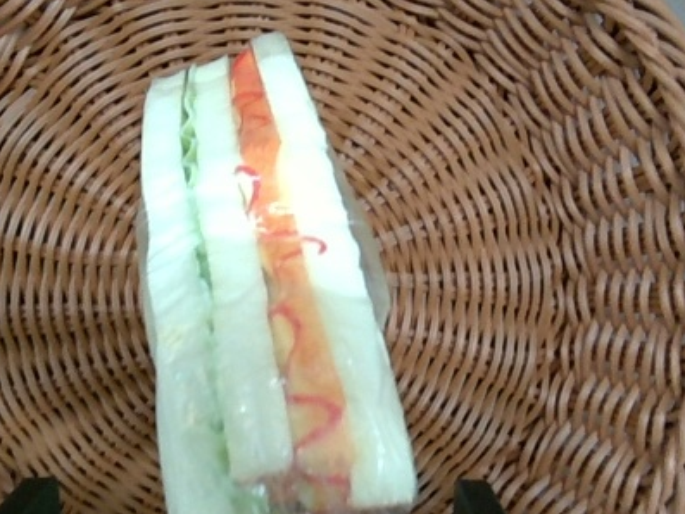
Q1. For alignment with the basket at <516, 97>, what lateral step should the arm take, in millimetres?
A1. Right by 84 mm.

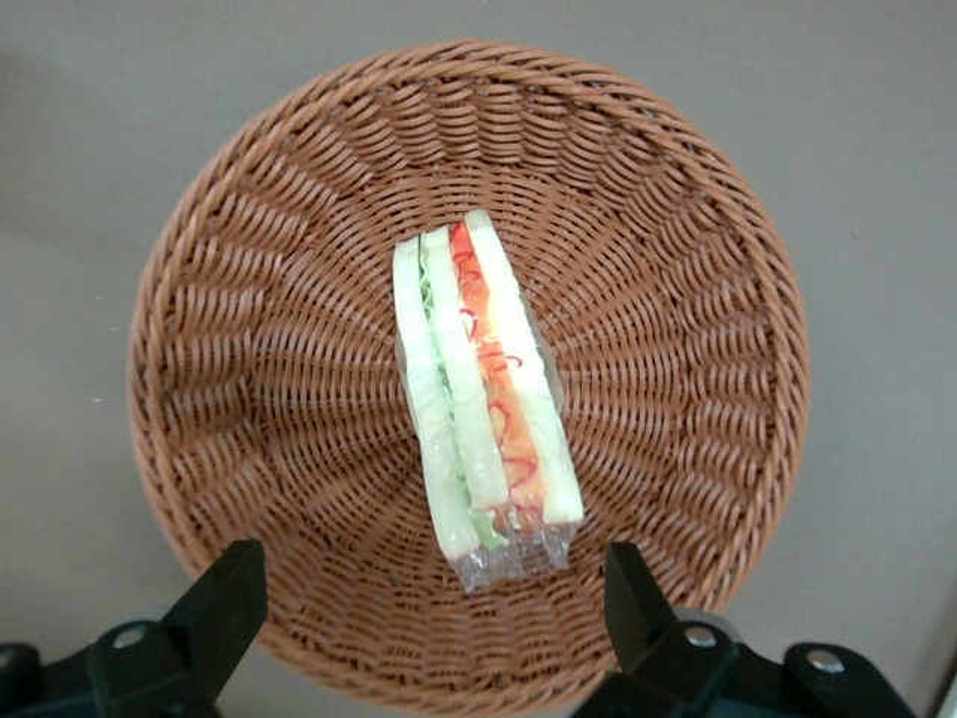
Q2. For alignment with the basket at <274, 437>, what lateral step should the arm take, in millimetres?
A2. Left by 92 mm.

